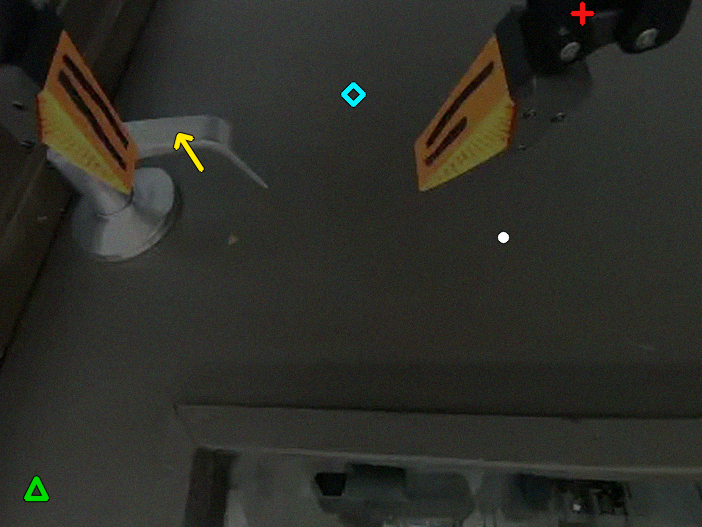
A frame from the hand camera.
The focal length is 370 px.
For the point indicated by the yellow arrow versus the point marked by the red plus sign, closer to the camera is the point marked by the red plus sign.
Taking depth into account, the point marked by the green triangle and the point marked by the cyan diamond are 34 centimeters apart.
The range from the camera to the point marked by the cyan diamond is 31 centimeters.
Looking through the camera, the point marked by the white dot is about 24 centimeters away.
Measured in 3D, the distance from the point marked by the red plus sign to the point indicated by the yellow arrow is 19 centimeters.
